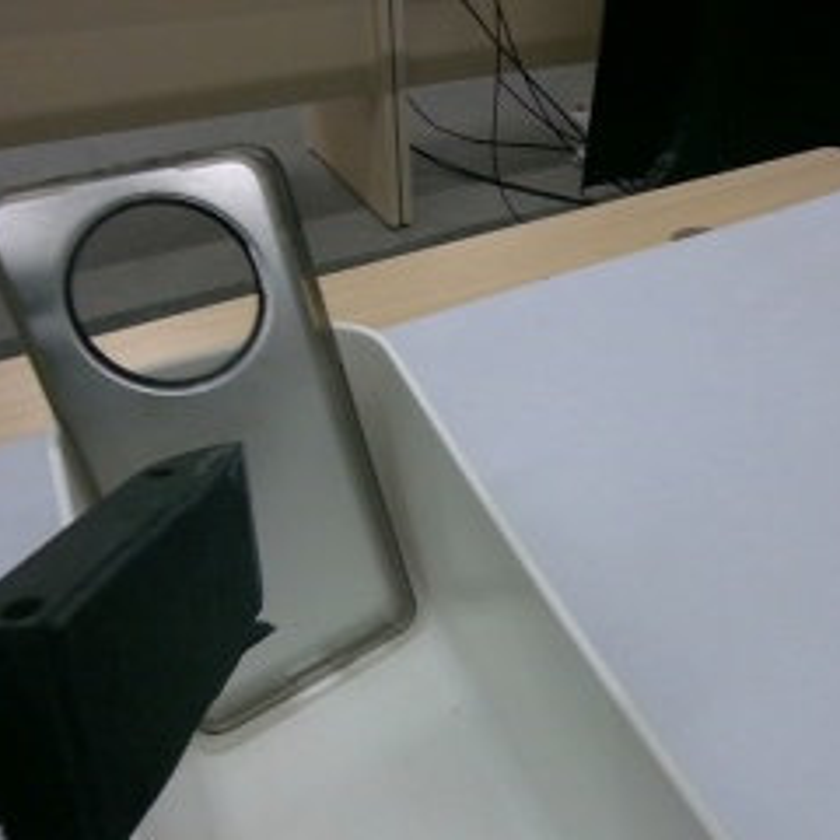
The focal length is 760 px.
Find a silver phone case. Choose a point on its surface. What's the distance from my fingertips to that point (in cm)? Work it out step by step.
Where the fingertips would meet: at (599, 470), depth ≈ 11.4 cm
Silver phone case: at (274, 404), depth ≈ 23.2 cm
Ahead = object depth - fingertip depth = 23.2 - 11.4 = 11.8 cm
Right of the fingertips ≈ -8.9 cm
Down from the fingertips ≈ -1.2 cm
Distance = √(ahead² + right² + down²) = √(11.8² + (-8.9)² + (-1.2)²) = 14.8 cm
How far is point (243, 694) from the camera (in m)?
0.24
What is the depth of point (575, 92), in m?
2.07
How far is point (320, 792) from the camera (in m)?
0.23
